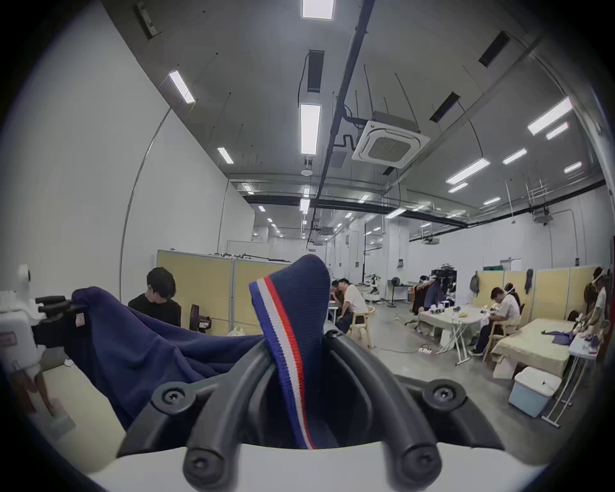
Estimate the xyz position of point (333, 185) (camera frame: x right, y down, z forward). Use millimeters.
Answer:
(984, -2300, 6588)

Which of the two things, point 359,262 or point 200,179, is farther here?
point 359,262

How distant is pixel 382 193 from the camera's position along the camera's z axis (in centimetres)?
652.1

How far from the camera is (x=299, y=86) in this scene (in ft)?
10.286

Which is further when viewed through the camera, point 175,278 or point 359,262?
point 359,262

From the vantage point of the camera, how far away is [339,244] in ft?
23.370

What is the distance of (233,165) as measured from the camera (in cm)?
662.2

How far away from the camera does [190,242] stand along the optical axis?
2.457m

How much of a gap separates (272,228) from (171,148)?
17.367ft

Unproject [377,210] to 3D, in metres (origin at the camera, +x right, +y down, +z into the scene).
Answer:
(2.622, -1.345, 6.470)

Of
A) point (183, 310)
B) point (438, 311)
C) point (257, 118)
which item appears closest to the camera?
point (183, 310)

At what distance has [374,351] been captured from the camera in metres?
2.647

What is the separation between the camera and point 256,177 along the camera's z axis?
700.4 cm

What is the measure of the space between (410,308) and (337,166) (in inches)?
225.79

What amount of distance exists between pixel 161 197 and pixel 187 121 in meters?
4.317

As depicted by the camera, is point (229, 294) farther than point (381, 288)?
No

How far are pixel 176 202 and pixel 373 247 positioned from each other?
7.079 meters

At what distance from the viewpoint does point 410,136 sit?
82.36 inches

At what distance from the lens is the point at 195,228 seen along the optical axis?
2.565 m

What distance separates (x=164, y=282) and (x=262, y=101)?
15.487 feet

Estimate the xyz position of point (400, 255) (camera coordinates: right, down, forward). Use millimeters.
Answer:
(3883, 366, 6987)

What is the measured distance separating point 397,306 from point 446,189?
5359 mm

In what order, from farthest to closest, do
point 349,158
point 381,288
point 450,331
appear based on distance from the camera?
point 381,288, point 349,158, point 450,331
